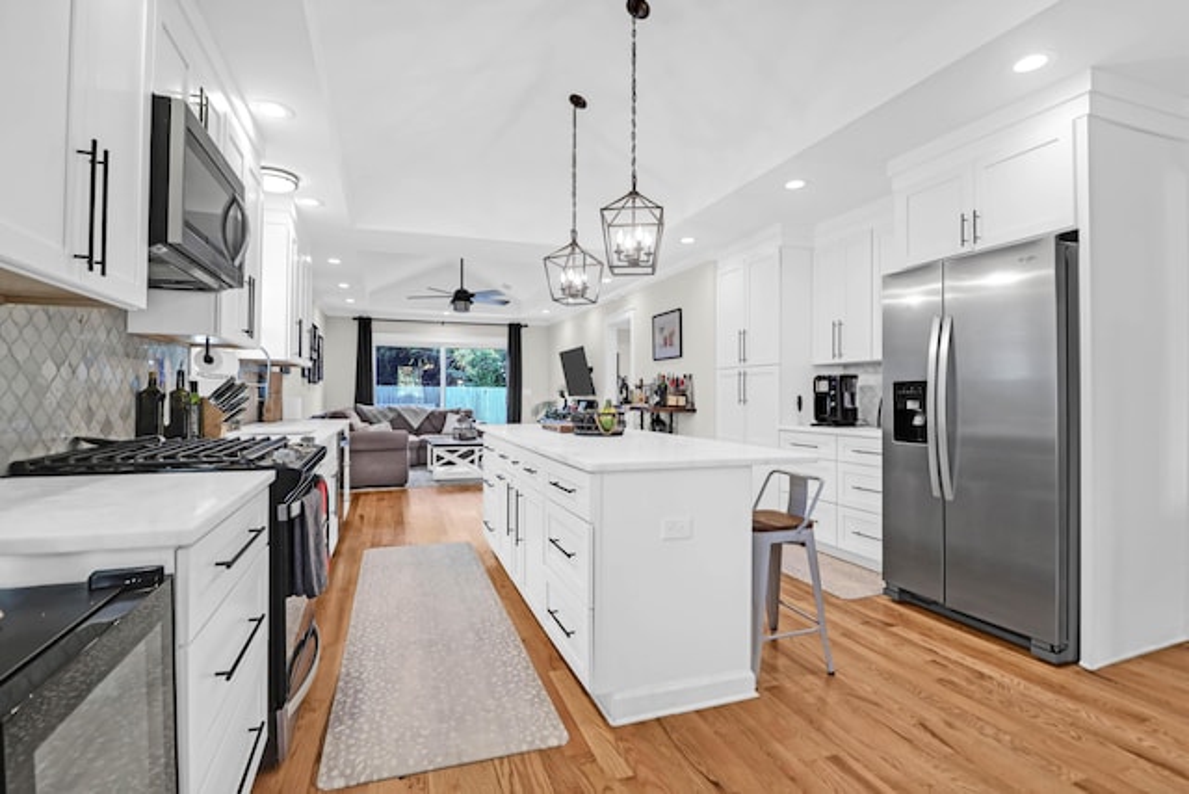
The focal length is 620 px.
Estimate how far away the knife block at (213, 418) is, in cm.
296.1
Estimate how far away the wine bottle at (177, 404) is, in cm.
267.0
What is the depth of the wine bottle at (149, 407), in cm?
242.8
